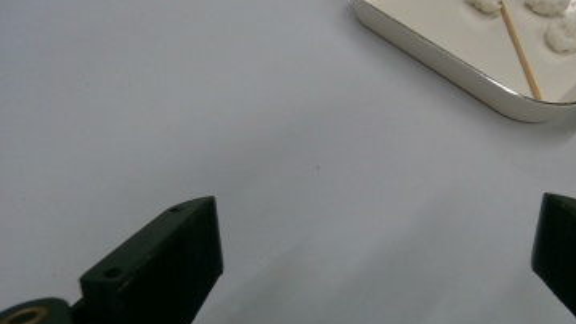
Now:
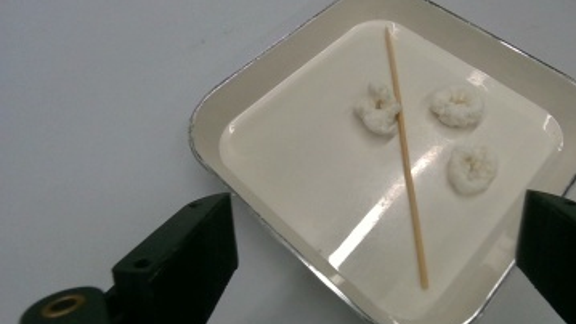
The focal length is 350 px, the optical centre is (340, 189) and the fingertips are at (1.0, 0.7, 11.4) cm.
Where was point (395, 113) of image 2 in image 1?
[498, 0]
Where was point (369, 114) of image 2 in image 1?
out of view
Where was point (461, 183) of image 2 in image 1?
[559, 40]
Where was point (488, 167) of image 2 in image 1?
out of view
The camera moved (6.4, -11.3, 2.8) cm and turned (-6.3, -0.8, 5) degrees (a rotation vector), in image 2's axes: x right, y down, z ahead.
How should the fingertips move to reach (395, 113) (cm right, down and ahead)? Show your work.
Match in image 1: (498, 0)
Lens distortion: small
Without the rotation = (498, 0) rotated by (6.3, 0.8, -5) degrees = (495, -69)
Parallax in y = -69 − 113 = -182 px
Pixels from centre = -69 − 189 = -258 px
Depth = (focal length × move down − pixels from centre × move ahead) / parallax = (350 × (-11.3) − (-258) × 2.8) / (-182) = (-3955 − (-722.4)) / (-182) = -3232.6 / (-182) = 17.8 cm
Right of the camera = (x − centre x) × depth / focal length = (395 − 340) × 17.8 / 350 = 2.8 cm
Down from the camera = (y − centre y) × depth / focal length = (113 − 189) × 17.8 / 350 = -3.9 cm
Offset = (right, down, depth) − fingertips = (2.8, -3.9, 17.8) − (1.0, 0.7, 11.4) = (1.8, -4.6, 6.4) cm
Between the fingers? no
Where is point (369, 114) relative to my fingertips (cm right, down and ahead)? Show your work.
Match in image 1: out of view, so can't triangulate
Depth by eye ≈ 16.4 cm
Right of the camera = (x − centre x) × depth / focal length = (369 − 340) × 16.4 / 350 = 1.4 cm
Down from the camera = (y − centre y) × depth / focal length = (114 − 189) × 16.4 / 350 = -3.5 cm
Offset = (right, down, depth) − fingertips = (1.4, -3.5, 16.4) − (1.0, 0.7, 11.4) = (0.4, -4.2, 5.0) cm
Between the fingers? no
